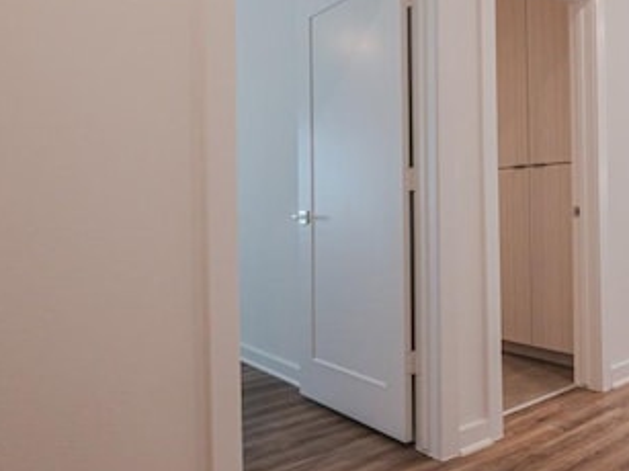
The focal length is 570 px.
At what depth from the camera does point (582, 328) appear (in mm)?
2961

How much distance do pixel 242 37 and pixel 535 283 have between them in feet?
8.40

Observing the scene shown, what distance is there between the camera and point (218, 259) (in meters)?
1.65

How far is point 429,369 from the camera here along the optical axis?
7.29 feet

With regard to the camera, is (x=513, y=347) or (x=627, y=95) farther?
(x=513, y=347)

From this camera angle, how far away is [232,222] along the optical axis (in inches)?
66.4

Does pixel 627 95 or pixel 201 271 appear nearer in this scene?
pixel 201 271

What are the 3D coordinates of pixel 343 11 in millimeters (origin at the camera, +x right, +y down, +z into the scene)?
(150, -1061, 2621)

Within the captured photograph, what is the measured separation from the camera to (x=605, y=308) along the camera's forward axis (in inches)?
112

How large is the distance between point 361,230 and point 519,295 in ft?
5.52

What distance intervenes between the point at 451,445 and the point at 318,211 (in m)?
1.26

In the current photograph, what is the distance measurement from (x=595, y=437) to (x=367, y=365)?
1.02 metres

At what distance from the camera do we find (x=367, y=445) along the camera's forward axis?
7.90ft

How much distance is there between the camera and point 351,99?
8.48ft

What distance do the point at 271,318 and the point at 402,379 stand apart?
1395 mm

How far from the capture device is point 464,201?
7.29ft

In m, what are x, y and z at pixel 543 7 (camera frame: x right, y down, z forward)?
(1.50, -1.49, 3.45)

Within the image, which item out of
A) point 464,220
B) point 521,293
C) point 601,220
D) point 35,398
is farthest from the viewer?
point 521,293

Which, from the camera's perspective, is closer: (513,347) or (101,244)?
(101,244)

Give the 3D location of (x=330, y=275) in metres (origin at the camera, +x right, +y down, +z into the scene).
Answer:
(0.10, 0.19, 2.79)

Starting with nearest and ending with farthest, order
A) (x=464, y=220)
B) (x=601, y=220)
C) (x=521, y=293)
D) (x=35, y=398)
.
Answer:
(x=35, y=398) → (x=464, y=220) → (x=601, y=220) → (x=521, y=293)

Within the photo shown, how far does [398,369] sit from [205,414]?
0.95m

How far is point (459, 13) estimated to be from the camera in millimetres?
2204
